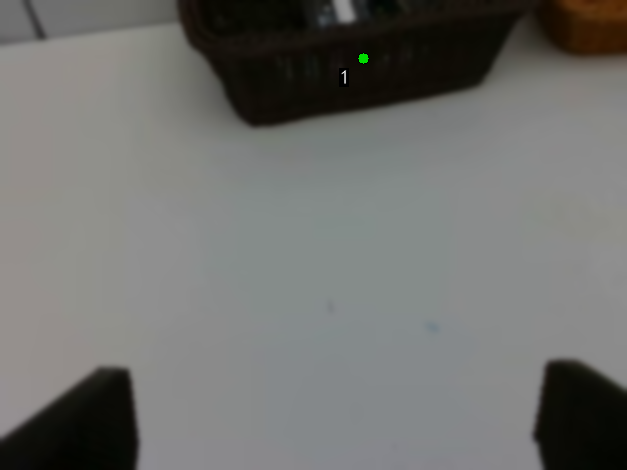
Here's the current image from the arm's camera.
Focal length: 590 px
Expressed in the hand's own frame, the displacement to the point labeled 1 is 1.4 inches to the right, 0.8 inches up and 16.1 inches forward.
